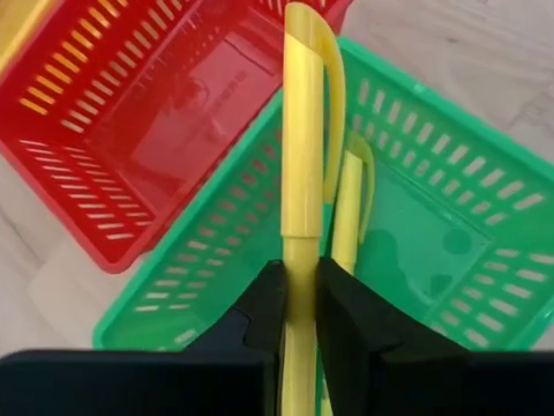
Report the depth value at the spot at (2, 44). Approximately 0.239 m
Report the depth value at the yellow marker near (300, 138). Approximately 0.094 m
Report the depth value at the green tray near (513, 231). Approximately 0.149 m
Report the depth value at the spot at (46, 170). Approximately 0.168 m
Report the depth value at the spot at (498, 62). Approximately 0.175 m
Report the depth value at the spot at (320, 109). Approximately 0.095 m
